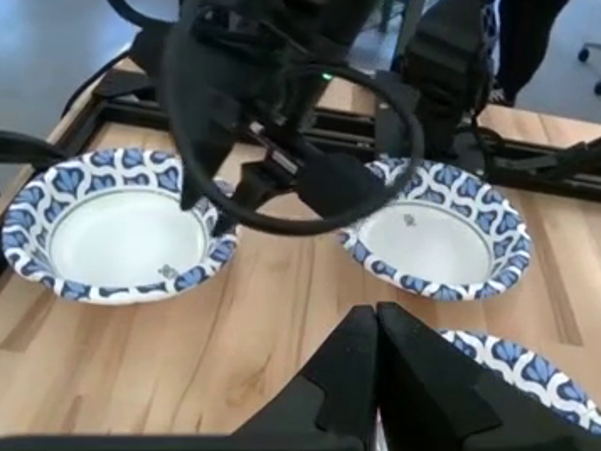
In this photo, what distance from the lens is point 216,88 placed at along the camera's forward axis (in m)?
0.272

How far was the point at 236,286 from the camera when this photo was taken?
0.462 meters

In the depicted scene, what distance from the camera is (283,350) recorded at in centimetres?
42.0

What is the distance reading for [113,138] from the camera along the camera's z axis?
1.930 feet

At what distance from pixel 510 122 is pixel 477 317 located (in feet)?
1.165

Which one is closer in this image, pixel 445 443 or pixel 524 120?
pixel 445 443

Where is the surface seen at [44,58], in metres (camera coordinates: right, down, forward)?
(-1.075, -0.704, 2.336)

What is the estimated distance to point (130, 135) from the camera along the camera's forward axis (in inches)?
23.52

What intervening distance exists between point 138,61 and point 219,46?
11.4 centimetres

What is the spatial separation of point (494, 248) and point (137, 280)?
0.325 metres

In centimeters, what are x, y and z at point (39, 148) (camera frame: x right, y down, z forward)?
(-23.7, -6.9, 50.4)

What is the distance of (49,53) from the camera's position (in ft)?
7.750

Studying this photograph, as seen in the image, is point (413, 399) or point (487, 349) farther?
point (487, 349)

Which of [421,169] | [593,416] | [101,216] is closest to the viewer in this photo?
[593,416]

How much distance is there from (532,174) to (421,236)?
0.171 metres

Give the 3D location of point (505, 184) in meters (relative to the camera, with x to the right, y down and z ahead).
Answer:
(0.235, -0.047, 0.613)

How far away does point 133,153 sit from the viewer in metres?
0.513

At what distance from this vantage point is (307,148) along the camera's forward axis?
328 mm

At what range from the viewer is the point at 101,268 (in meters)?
0.457

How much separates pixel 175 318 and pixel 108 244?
0.100 metres

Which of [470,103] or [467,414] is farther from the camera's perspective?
[470,103]

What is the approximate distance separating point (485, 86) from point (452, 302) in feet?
0.739

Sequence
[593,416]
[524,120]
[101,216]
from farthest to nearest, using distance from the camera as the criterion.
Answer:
[524,120] → [101,216] → [593,416]
